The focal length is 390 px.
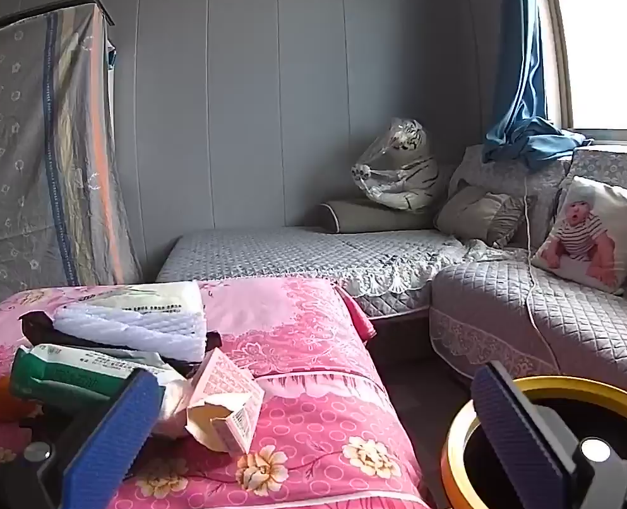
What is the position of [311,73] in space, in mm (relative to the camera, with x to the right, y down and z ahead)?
(-11, -1035, 2049)

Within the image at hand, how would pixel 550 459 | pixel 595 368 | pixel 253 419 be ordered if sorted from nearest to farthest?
pixel 550 459
pixel 253 419
pixel 595 368

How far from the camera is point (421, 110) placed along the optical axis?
7.397 ft

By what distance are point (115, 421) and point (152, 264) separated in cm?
213.5

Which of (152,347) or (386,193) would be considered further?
(386,193)

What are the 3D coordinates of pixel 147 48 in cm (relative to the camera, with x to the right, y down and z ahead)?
(-90.8, -113.1, 177.1)

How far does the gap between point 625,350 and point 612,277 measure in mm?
476

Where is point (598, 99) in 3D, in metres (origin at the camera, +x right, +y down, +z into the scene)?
(1.540, -0.850, 1.559)

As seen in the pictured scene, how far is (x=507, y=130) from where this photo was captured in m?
1.696

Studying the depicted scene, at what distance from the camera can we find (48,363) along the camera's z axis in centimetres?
26.0

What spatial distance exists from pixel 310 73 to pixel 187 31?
2.455 ft

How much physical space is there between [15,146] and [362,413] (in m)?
1.709

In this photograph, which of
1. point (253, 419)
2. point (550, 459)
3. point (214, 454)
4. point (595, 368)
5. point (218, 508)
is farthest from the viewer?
point (595, 368)

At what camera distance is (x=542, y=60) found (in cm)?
165.2

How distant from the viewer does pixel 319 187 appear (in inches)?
86.68

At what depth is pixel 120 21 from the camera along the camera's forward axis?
1684mm

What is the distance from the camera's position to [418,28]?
2.136 metres

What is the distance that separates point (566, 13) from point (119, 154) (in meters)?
2.701

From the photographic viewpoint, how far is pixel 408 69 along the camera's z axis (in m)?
2.179

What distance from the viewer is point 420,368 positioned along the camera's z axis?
1422 mm

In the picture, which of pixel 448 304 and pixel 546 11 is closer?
pixel 448 304

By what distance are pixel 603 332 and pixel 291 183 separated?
1.762 meters

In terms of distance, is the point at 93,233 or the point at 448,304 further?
the point at 93,233
